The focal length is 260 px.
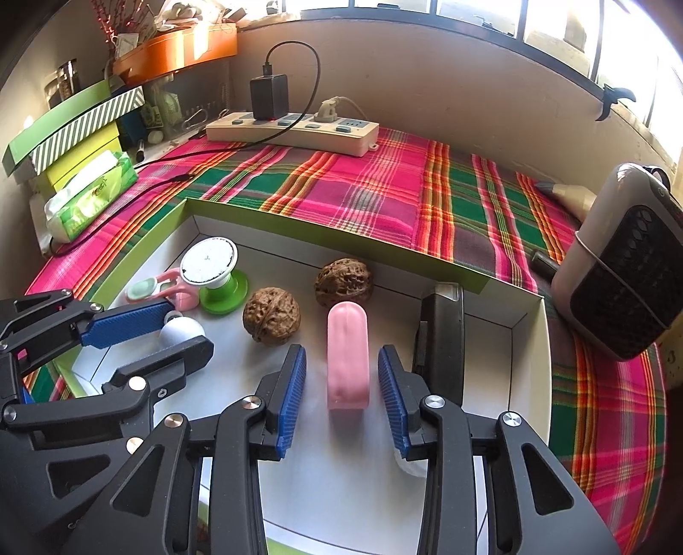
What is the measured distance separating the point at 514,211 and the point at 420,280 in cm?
19.3

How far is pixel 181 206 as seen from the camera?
15.5 centimetres

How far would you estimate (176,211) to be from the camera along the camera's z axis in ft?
0.495

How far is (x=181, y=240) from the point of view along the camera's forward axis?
165 mm

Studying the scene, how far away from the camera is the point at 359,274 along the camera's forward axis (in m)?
0.128

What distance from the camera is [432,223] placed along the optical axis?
202 mm

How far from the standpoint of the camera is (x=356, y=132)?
0.266 meters

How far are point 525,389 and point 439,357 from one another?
5.7 centimetres

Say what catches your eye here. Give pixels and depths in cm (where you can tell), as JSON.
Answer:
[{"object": "small heater", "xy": [628, 261]}, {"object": "pink oblong case", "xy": [348, 352], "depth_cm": 10.6}]

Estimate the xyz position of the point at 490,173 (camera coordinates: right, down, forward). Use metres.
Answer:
(0.205, -0.153, 0.291)

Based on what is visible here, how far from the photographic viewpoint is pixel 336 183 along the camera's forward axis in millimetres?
228

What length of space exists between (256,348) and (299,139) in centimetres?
26.2

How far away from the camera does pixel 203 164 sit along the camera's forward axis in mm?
268

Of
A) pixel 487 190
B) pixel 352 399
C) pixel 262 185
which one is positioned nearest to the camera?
pixel 352 399

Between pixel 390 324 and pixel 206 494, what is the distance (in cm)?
13.0

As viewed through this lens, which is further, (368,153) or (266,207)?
(368,153)

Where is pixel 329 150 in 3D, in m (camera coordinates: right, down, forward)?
(-0.012, -0.161, 0.280)

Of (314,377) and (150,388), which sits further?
(314,377)
